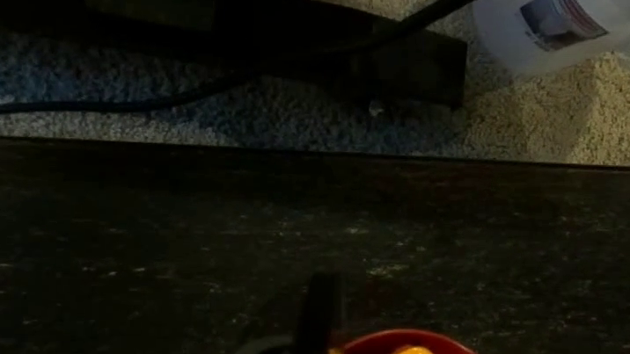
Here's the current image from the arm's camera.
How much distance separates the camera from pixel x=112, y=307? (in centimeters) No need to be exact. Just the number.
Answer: 32
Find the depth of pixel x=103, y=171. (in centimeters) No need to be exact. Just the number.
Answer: 32
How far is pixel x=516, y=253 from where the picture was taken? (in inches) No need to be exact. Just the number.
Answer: 14
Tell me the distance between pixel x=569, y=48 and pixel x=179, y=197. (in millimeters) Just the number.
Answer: 477
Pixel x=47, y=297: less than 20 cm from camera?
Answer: no
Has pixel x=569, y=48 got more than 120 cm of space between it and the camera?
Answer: no
